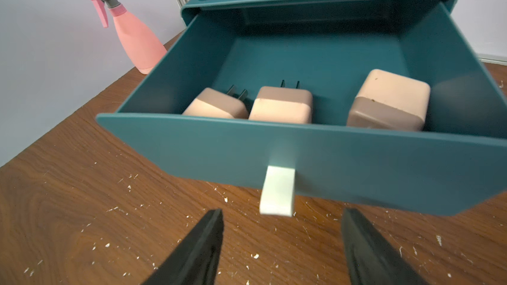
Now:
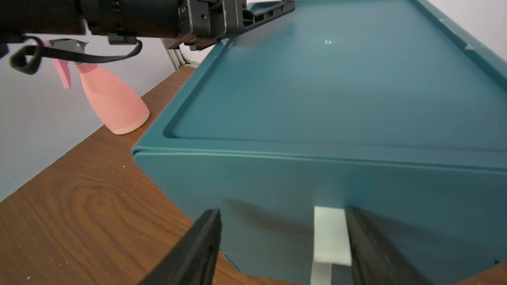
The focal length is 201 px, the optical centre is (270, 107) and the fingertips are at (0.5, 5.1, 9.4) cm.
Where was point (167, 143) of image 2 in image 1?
[201, 2]
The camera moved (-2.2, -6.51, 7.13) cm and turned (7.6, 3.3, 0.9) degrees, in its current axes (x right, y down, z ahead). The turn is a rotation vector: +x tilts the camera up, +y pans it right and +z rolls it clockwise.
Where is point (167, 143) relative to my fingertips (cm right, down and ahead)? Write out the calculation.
Match in image 1: (201, 2)
Lens distortion: small, but non-square pixels can throw off triangulation
Depth by eye ≈ 9.2 cm
Right of the camera = (x - centre x) * depth / focal length = (167 - 270) * 9.2 / 201 = -4.7 cm
Down from the camera = (y - centre y) * depth / focal length = (143 - 107) * 9.2 / 201 = 1.6 cm
From the fingertips = (right, down, depth) - fingertips = (-4.7, 1.6, 9.2) - (0.5, 5.1, 9.4) = (-5.2, -3.5, -0.2) cm
Between the fingers? no
